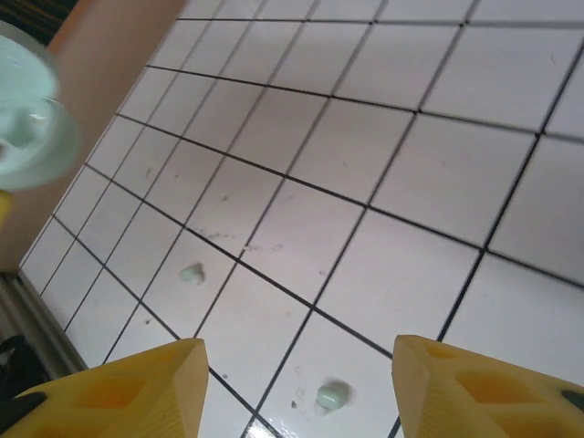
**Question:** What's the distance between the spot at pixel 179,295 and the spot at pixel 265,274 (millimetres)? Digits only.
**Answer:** 111

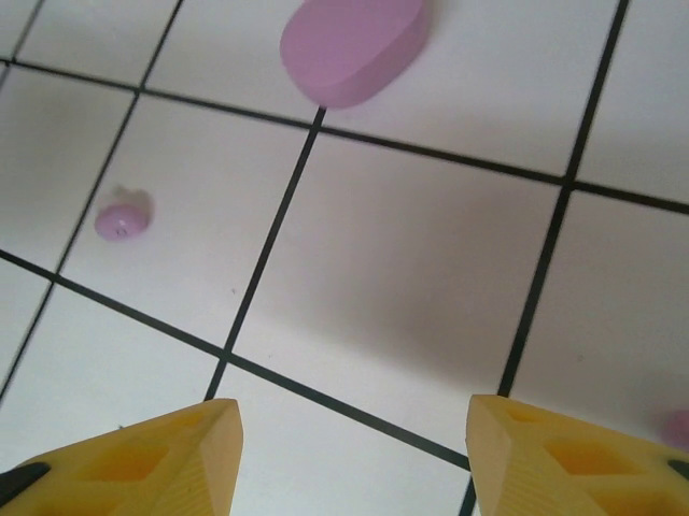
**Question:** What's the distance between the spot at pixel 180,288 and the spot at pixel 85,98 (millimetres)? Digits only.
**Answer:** 124

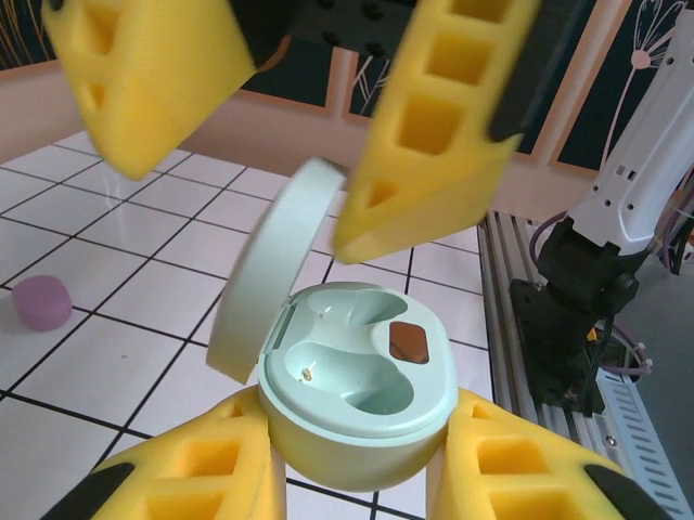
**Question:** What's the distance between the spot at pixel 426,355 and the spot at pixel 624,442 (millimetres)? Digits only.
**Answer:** 422

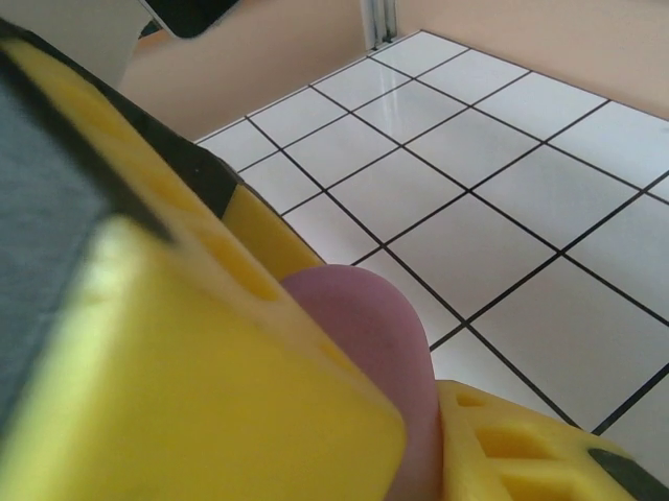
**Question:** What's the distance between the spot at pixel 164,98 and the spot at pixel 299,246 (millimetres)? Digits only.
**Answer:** 536

